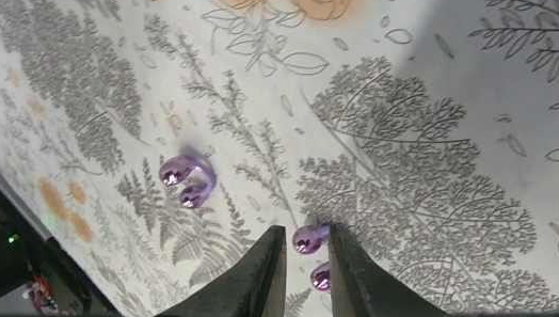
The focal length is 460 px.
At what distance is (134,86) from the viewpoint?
25.2 centimetres

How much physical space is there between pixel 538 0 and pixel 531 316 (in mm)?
111

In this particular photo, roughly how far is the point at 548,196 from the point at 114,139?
24.0 centimetres

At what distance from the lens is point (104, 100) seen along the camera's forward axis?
0.278 meters

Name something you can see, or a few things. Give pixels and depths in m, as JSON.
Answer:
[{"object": "pale purple earbud", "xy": [312, 236], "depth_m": 0.203}]

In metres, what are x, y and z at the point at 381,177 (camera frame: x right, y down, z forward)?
(0.038, 0.007, 0.171)

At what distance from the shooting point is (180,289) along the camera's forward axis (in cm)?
31.4

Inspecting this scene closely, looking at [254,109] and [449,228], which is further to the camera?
[254,109]

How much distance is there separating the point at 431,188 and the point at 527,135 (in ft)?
0.125

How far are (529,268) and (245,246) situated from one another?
141 millimetres

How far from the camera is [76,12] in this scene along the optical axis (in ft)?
0.852

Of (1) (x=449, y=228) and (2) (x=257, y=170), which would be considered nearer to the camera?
(1) (x=449, y=228)

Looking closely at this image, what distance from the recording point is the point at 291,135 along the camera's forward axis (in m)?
0.192

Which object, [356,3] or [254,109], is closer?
[356,3]

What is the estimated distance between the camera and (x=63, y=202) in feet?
1.264

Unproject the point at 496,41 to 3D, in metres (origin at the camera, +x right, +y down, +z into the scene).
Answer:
(0.061, -0.033, 0.127)

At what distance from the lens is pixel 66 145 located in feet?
1.108

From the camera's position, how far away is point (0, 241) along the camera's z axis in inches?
17.94
